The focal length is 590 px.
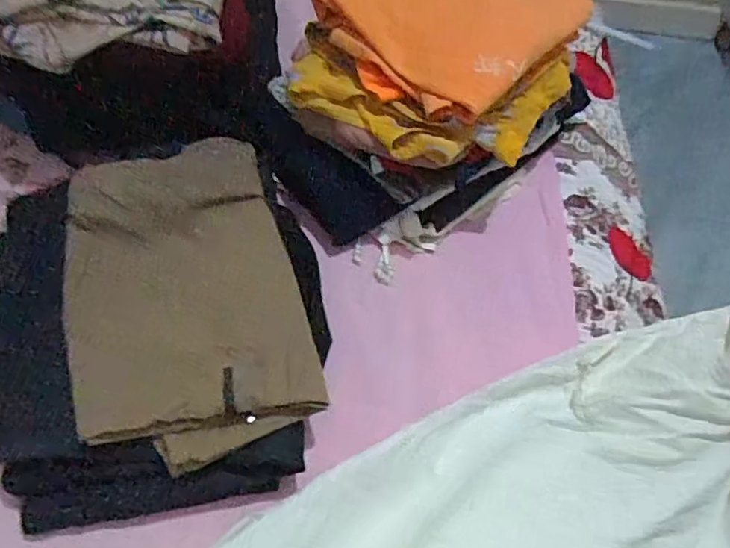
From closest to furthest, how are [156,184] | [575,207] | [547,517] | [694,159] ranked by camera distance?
[547,517], [156,184], [575,207], [694,159]

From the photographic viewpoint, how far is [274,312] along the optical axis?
0.541 m

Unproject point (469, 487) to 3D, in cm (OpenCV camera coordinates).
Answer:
(9.1, 18.4, 51.3)

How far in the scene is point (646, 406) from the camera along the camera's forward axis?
1.794ft

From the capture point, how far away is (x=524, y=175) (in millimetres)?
738

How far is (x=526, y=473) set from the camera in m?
0.531

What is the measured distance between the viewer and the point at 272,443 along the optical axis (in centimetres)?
49.5

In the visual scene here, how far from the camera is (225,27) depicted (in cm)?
58.2

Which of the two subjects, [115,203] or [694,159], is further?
[694,159]

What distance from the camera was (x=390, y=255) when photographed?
2.169 feet

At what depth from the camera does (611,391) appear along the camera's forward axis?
1.843ft

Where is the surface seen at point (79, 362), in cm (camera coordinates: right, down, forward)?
(-24.3, 7.5, 50.5)

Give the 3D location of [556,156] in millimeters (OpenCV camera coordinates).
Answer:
(247, -151, 765)

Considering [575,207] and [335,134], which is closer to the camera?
[335,134]

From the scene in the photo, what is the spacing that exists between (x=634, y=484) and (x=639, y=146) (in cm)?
85.5

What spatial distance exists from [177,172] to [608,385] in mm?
459

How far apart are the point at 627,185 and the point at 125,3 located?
0.637m

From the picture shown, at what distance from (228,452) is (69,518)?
147 millimetres

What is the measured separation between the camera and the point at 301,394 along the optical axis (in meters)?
0.504

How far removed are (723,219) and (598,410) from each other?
0.978 meters

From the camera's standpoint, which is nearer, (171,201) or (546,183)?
(171,201)

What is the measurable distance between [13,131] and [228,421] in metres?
0.448

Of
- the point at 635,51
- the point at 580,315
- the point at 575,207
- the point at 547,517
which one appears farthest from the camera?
the point at 635,51
